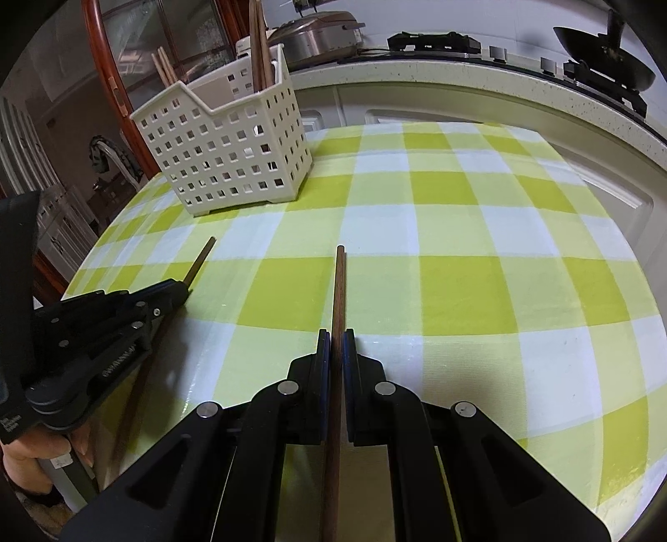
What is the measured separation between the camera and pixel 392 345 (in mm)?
129

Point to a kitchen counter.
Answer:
[500,79]

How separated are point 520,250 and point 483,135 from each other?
0.228 metres

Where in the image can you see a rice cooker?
(321, 33)

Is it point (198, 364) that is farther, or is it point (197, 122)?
point (197, 122)

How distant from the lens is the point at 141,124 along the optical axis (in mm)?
167

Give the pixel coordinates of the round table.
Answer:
[480, 291]

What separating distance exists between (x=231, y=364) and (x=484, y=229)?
195 millimetres

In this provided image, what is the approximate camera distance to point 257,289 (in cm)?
17.3

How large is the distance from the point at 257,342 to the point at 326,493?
0.307ft

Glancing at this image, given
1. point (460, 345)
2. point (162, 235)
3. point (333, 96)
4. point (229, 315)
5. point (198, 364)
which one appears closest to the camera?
point (460, 345)

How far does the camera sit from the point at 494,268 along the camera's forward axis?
0.143 m

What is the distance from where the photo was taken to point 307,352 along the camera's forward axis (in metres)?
0.136

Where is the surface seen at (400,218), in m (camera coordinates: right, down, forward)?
(0.050, -0.044, 0.190)

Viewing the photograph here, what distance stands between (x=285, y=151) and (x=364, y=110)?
1.201ft

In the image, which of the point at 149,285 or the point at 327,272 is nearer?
the point at 327,272

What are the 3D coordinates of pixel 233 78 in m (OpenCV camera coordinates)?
(-0.109, -0.210, 0.197)

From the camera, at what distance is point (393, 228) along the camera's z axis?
184 mm

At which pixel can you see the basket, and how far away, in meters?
[225,158], 0.201 meters

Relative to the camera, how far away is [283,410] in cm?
7.1

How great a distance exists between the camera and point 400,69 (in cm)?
32.1
